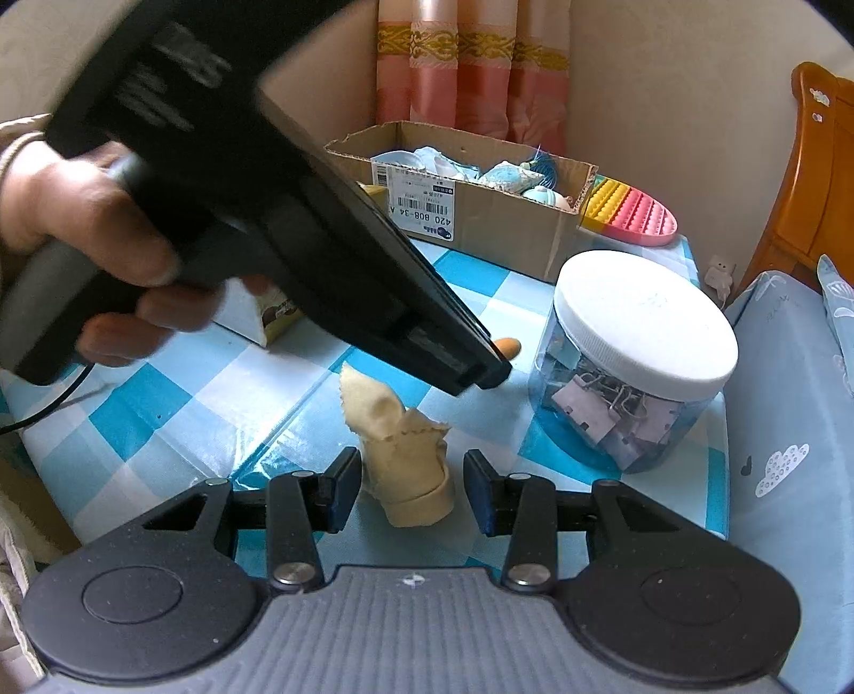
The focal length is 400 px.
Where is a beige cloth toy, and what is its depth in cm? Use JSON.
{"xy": [407, 475], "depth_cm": 12.1}
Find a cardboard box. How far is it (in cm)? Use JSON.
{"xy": [514, 232], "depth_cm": 27.8}
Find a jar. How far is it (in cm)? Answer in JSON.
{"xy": [635, 353], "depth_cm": 13.8}
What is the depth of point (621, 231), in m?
0.363
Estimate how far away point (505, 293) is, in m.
0.280
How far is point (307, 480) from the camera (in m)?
0.095
